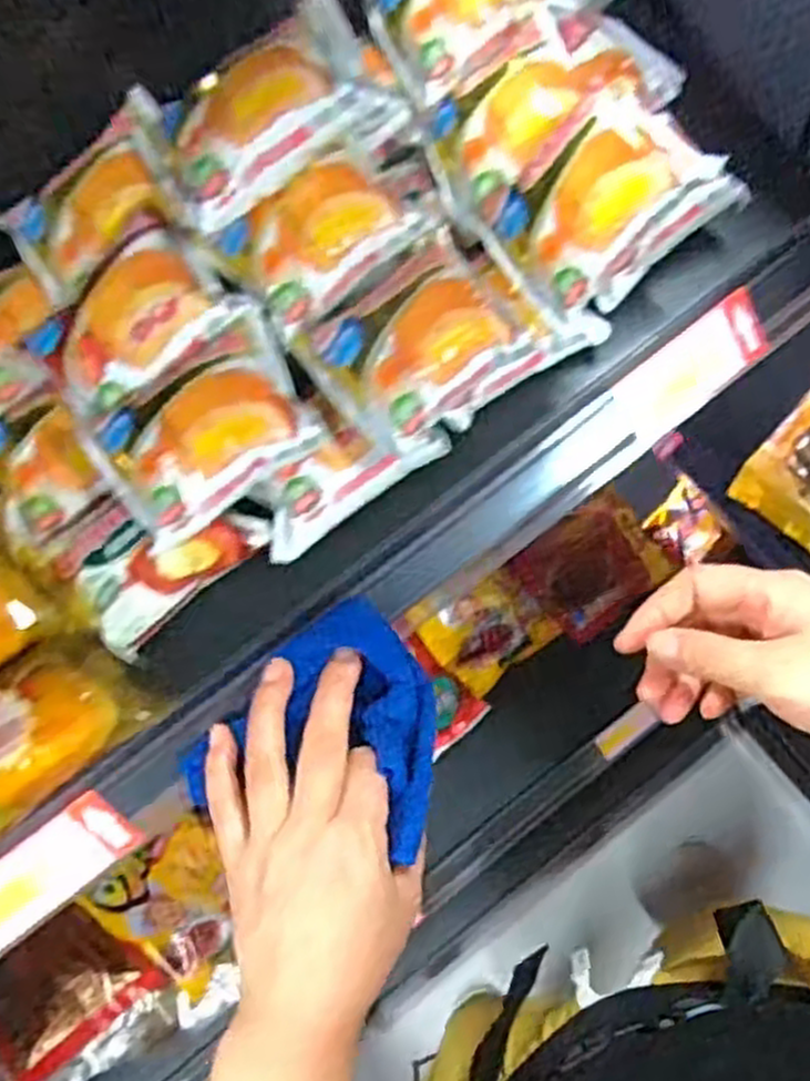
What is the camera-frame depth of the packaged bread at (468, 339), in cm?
42.8
